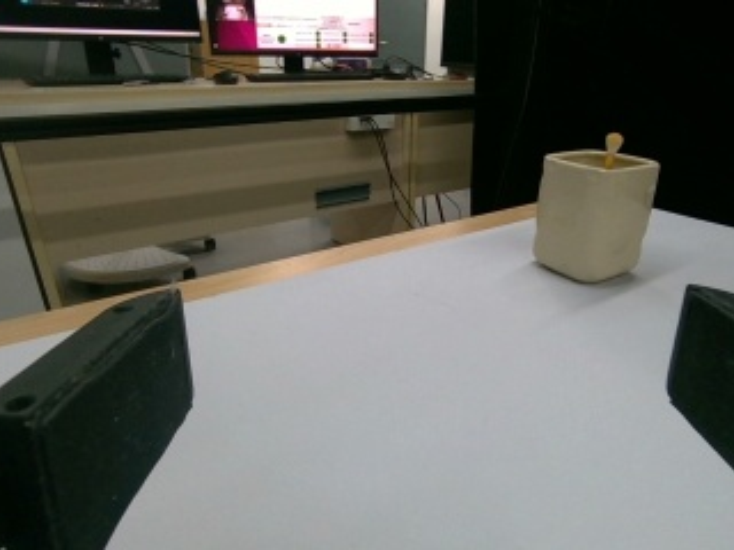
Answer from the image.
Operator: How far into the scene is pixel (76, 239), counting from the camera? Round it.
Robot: 132 cm
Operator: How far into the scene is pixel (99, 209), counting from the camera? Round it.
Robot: 132 cm
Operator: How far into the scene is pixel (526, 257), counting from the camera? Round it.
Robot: 52 cm
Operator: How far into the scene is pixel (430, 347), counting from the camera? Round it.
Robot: 36 cm
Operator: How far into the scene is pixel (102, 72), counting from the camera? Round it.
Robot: 160 cm
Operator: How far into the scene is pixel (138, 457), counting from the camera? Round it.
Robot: 7 cm
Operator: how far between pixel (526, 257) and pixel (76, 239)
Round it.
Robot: 123 cm
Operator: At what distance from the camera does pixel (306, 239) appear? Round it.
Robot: 232 cm
